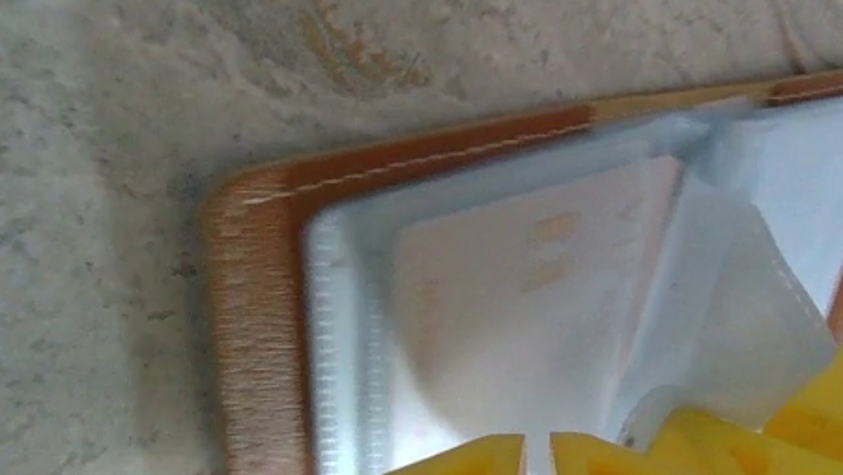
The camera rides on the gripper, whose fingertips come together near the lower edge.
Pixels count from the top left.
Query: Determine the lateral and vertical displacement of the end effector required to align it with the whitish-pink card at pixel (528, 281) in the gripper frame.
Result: left by 0.1 cm, then up by 0.9 cm
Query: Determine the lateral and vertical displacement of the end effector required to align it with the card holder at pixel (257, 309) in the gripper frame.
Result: left by 3.4 cm, then up by 2.1 cm
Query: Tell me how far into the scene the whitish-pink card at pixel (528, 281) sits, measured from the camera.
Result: 11.7 cm
